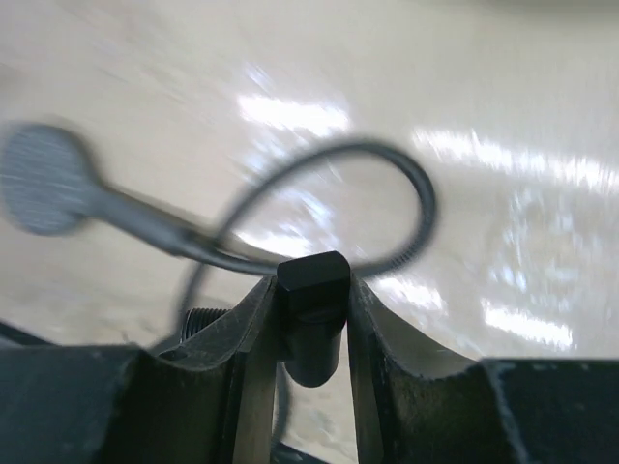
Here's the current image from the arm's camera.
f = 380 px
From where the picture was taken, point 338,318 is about 13.1 cm away.
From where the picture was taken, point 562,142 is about 27.4 cm away.
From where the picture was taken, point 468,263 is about 30.6 cm away.
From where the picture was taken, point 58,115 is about 41.8 cm away.
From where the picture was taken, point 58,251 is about 44.5 cm away.
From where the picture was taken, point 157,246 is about 36.9 cm away.
